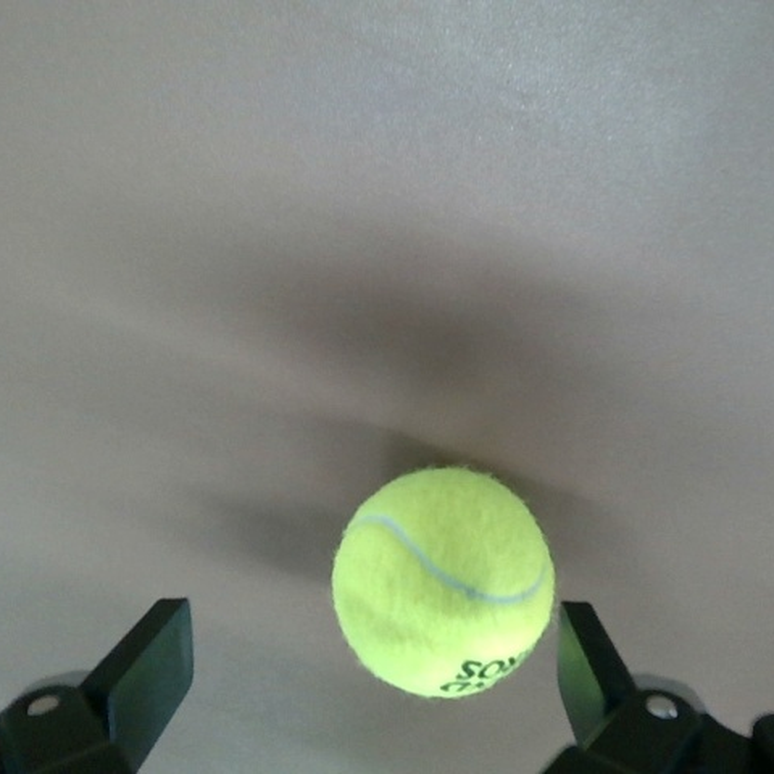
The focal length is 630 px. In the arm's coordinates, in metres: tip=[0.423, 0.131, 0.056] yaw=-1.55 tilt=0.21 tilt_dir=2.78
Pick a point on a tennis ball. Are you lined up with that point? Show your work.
Tennis ball: at (442, 581)
Where the gripper would land: (384, 605)
Error right in the image ≈ 0.016 m
Error up in the image ≈ 0.007 m
Image right, in the arm's axes = (cos(yaw), sin(yaw)) = (cos(-1.55), sin(-1.55)) = (0.021, -1.000)
Image up, in the arm's axes = (-sin(yaw), cos(yaw)) = (1.000, 0.021)
Move = error right × image right + error up × image up = 0.016 × (0.021, -1.000) + 0.007 × (1.000, 0.021) = (0.007, -0.016) m
New position = tip + move = (0.423, 0.131) + (0.007, -0.016) = (0.430, 0.115) m
Length of the move = √(0.007² + (-0.016)²) = 0.017 m
Lined up (within 0.02 m)? 0.017 < 0.02, so yes
